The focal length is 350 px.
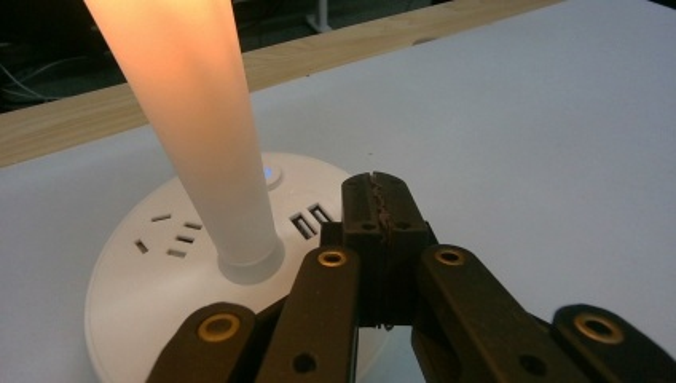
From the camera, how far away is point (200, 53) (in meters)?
0.064

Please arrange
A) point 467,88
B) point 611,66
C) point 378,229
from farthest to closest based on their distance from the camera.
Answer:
point 611,66 > point 467,88 > point 378,229

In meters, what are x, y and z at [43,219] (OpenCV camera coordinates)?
(-0.153, 0.014, 0.178)

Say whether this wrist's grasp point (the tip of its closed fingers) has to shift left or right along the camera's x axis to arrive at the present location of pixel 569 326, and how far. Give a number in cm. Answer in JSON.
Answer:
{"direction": "right", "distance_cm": 2.6}

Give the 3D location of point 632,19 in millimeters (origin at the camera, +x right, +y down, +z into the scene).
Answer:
(293, -172, 344)

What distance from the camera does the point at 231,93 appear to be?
0.074 meters

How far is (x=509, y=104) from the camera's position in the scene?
24.8 cm

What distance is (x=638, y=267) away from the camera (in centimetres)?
16.4

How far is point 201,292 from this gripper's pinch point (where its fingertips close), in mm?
64

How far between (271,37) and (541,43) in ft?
4.564

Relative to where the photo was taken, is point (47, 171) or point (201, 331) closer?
point (201, 331)

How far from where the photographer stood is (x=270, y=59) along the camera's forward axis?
0.317 metres

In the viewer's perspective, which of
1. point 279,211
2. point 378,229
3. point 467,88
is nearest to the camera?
point 378,229

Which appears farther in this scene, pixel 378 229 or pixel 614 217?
pixel 614 217

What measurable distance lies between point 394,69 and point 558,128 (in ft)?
0.411

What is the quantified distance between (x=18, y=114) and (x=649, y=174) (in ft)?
1.447

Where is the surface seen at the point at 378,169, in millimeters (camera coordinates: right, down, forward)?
(24, -13, 204)

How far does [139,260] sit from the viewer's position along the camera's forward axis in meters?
0.128

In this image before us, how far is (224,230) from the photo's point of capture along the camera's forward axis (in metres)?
0.103

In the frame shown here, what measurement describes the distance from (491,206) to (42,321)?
21.7 cm

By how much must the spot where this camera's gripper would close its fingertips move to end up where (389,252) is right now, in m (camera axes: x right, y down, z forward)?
(0.002, 0.006, -0.037)

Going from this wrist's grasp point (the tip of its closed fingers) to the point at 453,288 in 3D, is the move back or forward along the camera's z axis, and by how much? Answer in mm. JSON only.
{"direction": "back", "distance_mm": 52}

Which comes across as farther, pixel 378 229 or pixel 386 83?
pixel 386 83

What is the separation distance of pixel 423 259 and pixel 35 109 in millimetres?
334

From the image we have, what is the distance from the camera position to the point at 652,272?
0.163 metres

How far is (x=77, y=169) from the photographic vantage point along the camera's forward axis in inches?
7.91

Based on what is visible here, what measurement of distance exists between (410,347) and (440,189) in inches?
3.52
